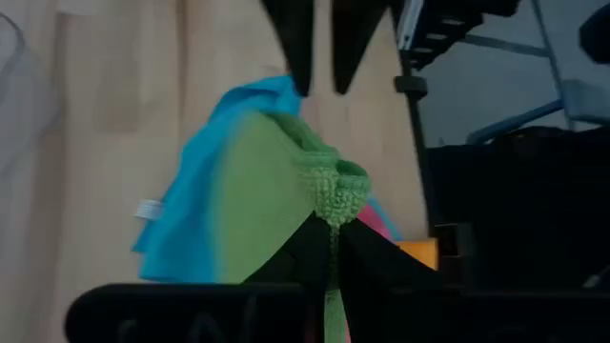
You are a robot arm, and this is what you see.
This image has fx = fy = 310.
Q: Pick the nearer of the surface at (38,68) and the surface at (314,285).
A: Looks like the surface at (314,285).
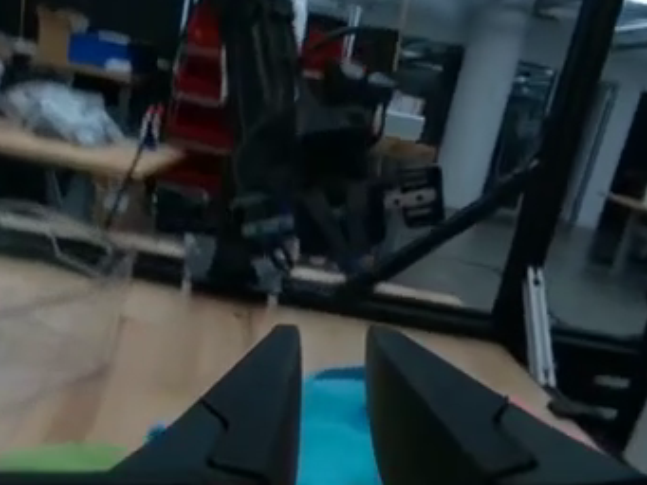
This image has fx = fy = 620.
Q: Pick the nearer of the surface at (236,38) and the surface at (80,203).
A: Looks like the surface at (236,38).
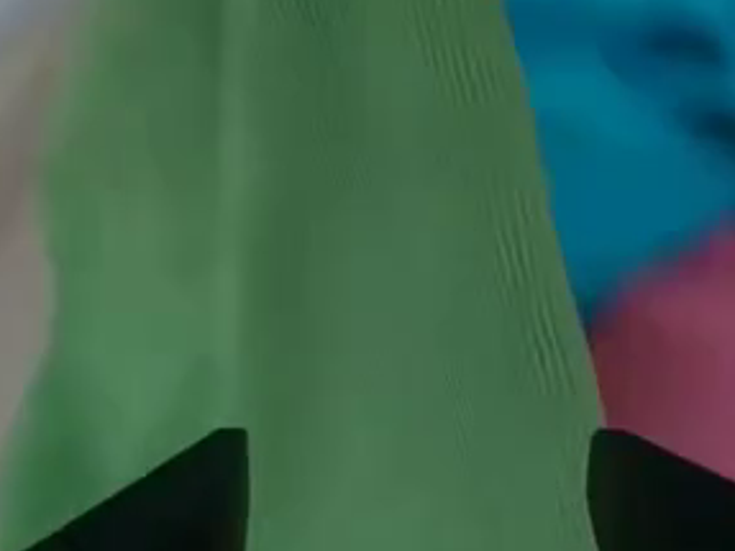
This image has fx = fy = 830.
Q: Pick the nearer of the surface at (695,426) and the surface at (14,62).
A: Looks like the surface at (695,426).
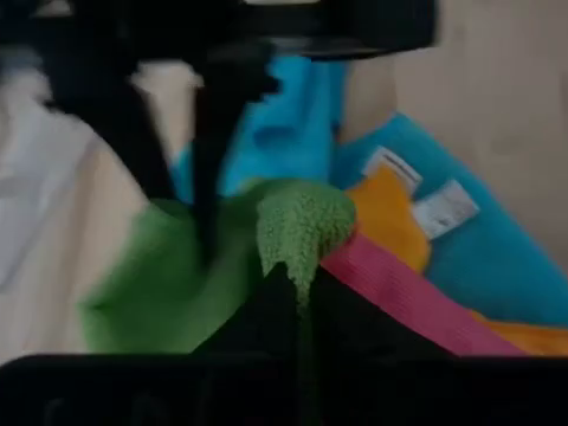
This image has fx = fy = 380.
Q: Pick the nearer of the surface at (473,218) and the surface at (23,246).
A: Looks like the surface at (473,218).
